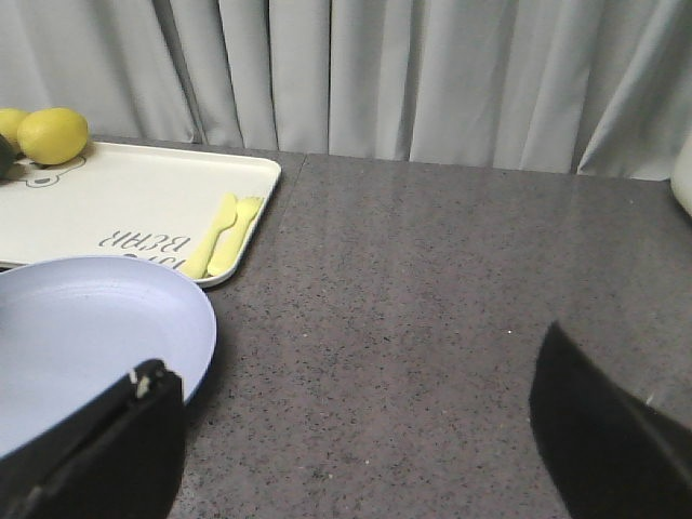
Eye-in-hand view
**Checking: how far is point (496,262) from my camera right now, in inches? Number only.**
21.3

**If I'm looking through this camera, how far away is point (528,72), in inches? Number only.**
25.9

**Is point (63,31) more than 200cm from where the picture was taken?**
No

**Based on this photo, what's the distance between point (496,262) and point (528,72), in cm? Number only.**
26.6

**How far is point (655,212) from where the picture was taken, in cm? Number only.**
64.6

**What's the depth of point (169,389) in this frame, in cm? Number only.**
10.9

